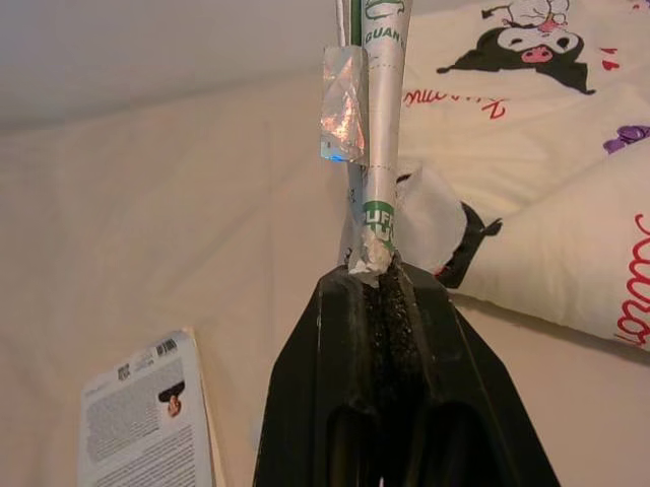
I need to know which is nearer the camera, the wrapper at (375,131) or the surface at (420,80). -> The wrapper at (375,131).
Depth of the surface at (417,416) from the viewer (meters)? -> 0.060 m.
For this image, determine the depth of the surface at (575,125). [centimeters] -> 49.3 cm.
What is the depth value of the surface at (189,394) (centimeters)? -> 41.0 cm.
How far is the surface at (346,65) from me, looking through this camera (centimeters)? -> 10.0 cm.
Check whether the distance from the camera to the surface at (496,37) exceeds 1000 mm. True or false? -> False.
